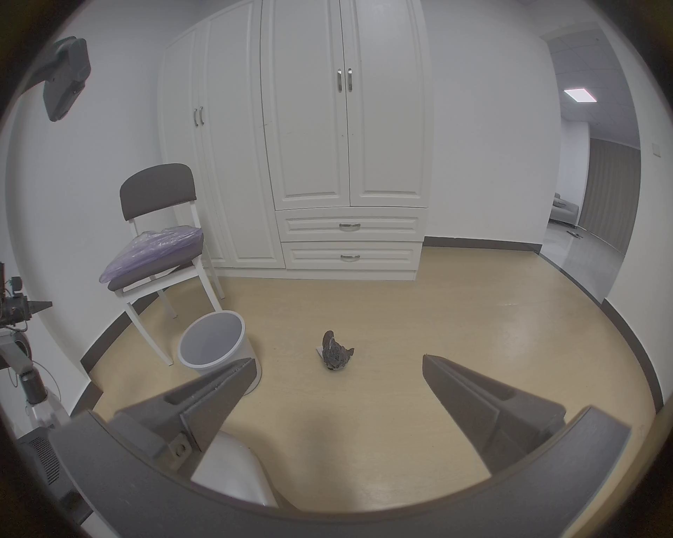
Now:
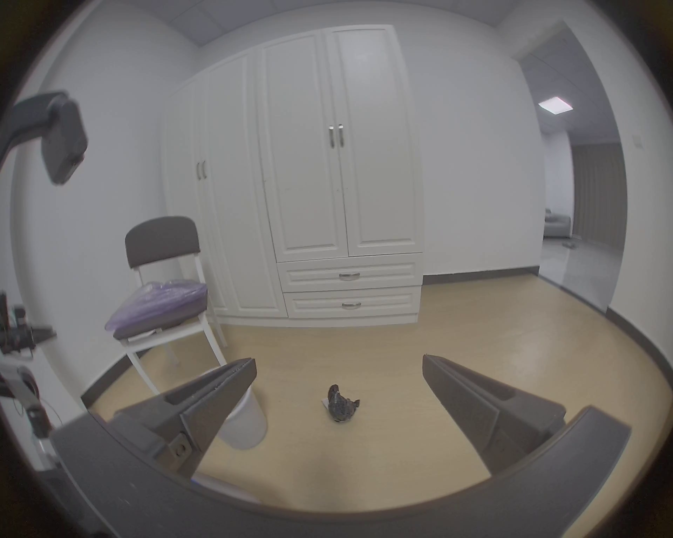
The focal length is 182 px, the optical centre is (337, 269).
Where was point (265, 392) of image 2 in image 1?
[261, 340]
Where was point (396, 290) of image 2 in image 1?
[396, 245]
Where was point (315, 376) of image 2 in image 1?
[311, 325]
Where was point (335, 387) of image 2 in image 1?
[331, 333]
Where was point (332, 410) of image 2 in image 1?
[326, 357]
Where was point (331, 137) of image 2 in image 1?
[339, 81]
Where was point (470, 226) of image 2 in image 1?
[477, 191]
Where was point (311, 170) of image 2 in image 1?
[316, 114]
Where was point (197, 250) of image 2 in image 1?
[193, 198]
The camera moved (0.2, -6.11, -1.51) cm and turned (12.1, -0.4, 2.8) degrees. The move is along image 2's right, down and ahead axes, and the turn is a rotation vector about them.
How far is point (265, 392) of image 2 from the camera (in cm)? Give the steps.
In image 1: (261, 340)
Lens distortion: too large to triangulate
Depth by eye ~ 66.8 cm
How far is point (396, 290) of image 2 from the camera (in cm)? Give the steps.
In image 1: (396, 245)
Lens distortion: small
Corrected for the turn = (396, 245) rotated by (-12.1, 0.4, -2.8) degrees = (397, 281)
Disparity in y = 281 - 290 = -9 px, too small to triangulate
Depth by eye ~ 97.7 cm
